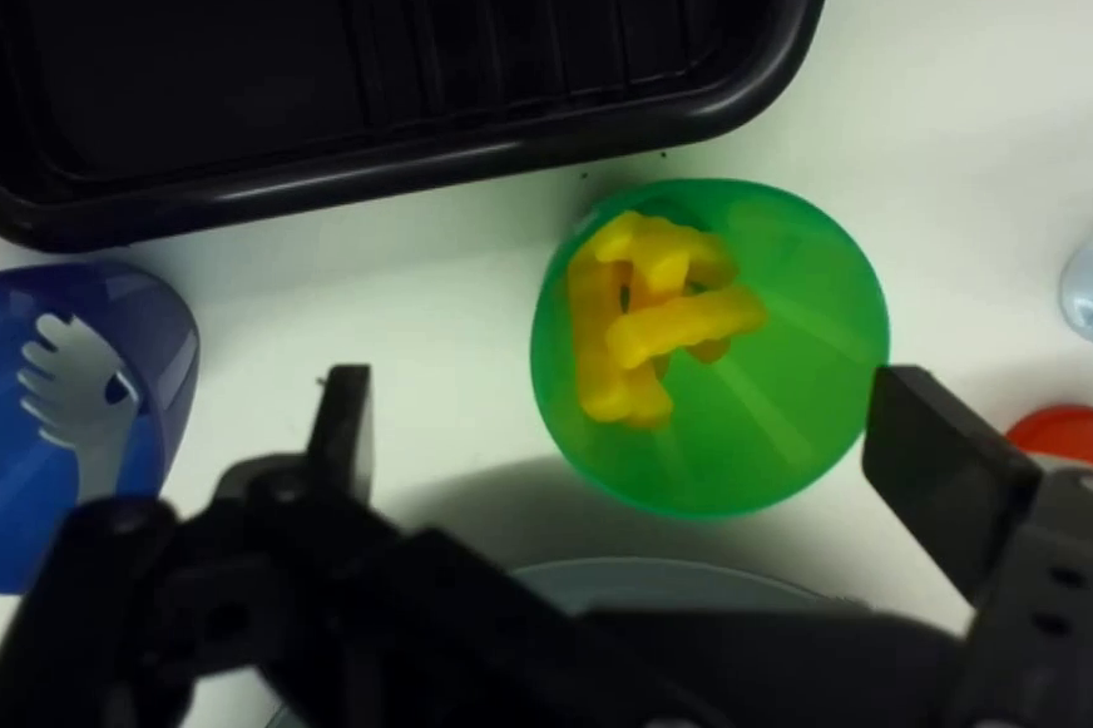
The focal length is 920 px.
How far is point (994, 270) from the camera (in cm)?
27.4
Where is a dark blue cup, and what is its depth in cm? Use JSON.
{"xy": [14, 387], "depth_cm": 27.0}
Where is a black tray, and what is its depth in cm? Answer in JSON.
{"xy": [209, 24], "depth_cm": 26.4}
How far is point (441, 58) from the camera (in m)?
0.263
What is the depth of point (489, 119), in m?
0.254
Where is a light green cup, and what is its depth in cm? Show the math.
Position in the image: (766, 425)
Edge pixels: (709, 181), (709, 516)
Size in the image = 516 - 181 = 335 px
Physical size ~ 7.9 cm
Distance = focal length * physical size / size in the image = 920 * 7.9 / 335 = 21.7 cm
